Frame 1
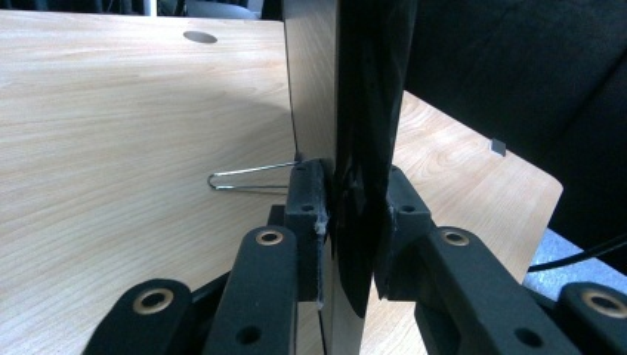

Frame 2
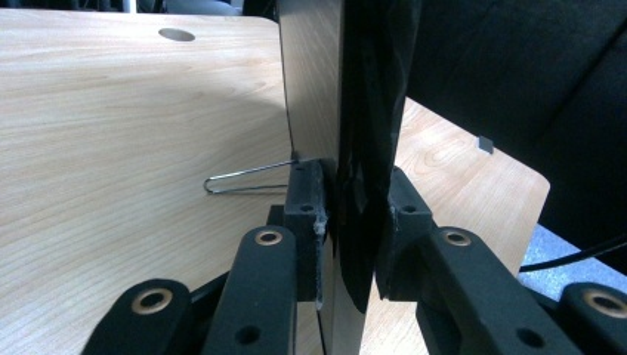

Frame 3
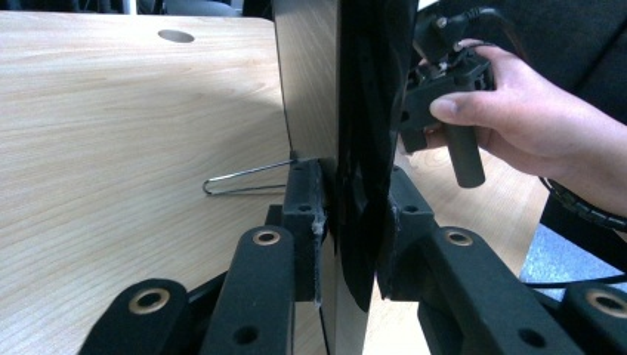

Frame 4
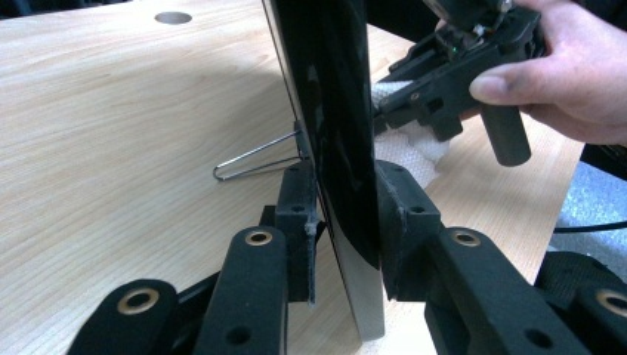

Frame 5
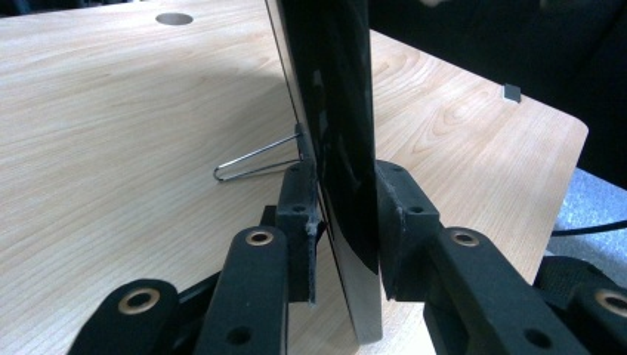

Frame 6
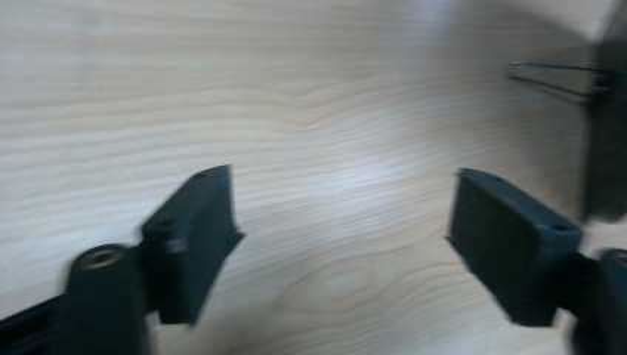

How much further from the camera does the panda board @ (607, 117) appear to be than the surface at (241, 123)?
About 0.046 metres.
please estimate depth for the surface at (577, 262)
0.067 metres from the camera.
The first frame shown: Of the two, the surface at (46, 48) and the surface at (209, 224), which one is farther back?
The surface at (46, 48) lies farther out.
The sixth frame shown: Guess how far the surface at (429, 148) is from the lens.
The surface at (429, 148) sits about 0.204 metres away.
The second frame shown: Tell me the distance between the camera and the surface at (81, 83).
I'd say 0.309 metres.
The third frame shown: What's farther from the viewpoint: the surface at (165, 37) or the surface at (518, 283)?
It's the surface at (165, 37).
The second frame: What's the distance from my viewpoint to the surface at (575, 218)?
Approximately 1.097 metres.
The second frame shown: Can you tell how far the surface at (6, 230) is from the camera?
Depth: 0.180 metres.
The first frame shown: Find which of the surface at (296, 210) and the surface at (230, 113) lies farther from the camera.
It's the surface at (230, 113).
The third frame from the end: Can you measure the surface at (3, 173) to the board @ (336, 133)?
I get 0.267 metres.
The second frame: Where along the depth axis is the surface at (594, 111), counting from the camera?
I'd estimate 0.959 metres.
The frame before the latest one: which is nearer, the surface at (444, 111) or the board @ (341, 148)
Going with the board @ (341, 148).
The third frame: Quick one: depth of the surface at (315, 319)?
I'd say 0.190 metres.
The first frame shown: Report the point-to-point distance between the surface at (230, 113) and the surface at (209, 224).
That's roughly 0.158 metres.
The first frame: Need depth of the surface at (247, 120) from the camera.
The surface at (247, 120) sits about 0.342 metres away.
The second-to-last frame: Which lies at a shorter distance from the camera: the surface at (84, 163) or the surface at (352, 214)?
That would be the surface at (352, 214).
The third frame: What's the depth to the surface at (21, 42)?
That's 0.339 metres.
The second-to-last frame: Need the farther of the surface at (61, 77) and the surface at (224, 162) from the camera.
I think the surface at (61, 77).
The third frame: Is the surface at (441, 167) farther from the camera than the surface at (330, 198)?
Yes
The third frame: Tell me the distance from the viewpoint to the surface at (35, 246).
The surface at (35, 246) sits about 0.178 metres away.
